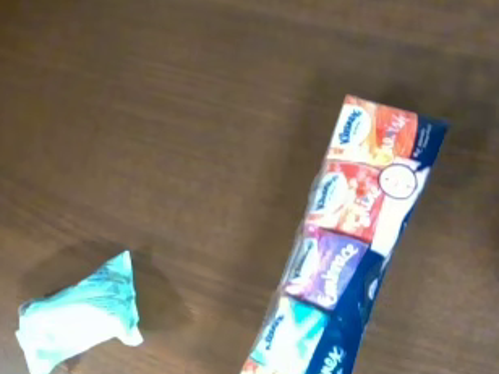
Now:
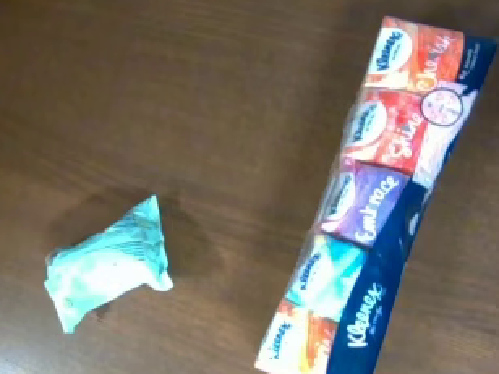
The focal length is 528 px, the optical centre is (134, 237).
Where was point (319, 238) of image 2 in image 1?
[284, 300]
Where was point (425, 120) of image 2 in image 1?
[382, 193]
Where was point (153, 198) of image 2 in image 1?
[126, 253]
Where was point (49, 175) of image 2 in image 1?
[26, 226]
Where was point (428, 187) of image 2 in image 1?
[385, 255]
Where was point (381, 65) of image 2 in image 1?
[343, 139]
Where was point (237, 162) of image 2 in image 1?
[208, 222]
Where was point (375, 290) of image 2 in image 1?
[335, 353]
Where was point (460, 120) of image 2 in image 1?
[415, 194]
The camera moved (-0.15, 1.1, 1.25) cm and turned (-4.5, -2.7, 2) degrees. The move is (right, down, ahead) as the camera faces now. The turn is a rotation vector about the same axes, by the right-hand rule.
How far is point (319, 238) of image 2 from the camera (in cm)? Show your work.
In image 1: (284, 300)
Lens distortion: small
With the camera's turn undone = (284, 300) rotated by (4.5, 2.7, -2) degrees = (312, 253)
Parallax in y = 253 - 238 = 15 px
Pixels from centre = 253 - 237 = 16 px
Depth = (focal length * move down - pixels from centre * move ahead) / parallax = (528 * 1.1 - 16 * 1.25) / 15 = (580.8 - 20) / 15 = 560.8 / 15 = 37.4 cm
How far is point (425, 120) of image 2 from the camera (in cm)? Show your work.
In image 1: (382, 193)
Lens distortion: small
With the camera's turn undone = (382, 193) rotated by (4.5, 2.7, -2) degrees = (413, 140)
Parallax in y = 140 - 120 = 20 px
Pixels from centre = 140 - 237 = -97 px
Depth = (focal length * move down - pixels from centre * move ahead) / parallax = (528 * 1.1 - (-97) * 1.25) / 20 = (580.8 - (-121.25)) / 20 = 702.05 / 20 = 35.1 cm
